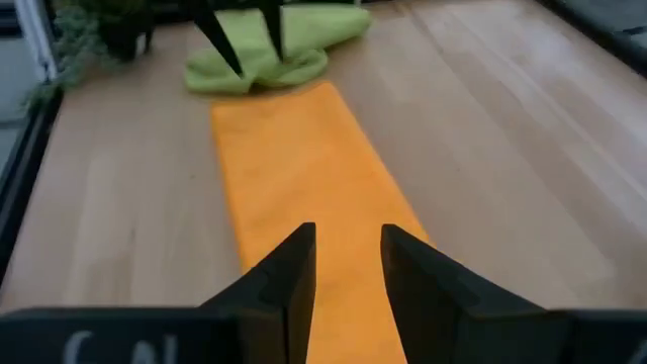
[request] Quick one: how much further out is pixel (607,83) than pixel (426,133) (cm)?
[reply] approximately 6.1 centimeters
[request] Tell me how far into the scene pixel (394,26) sits, measured from the camera. Report lengths in cm.
[reply] approximately 48.9 centimeters
[request] At what distance from the camera does pixel (458,212) appear (cm)?
[reply] approximately 29.5 centimeters
[request] At what distance from the camera does pixel (213,182) appear (cm)?
[reply] approximately 30.9 centimeters
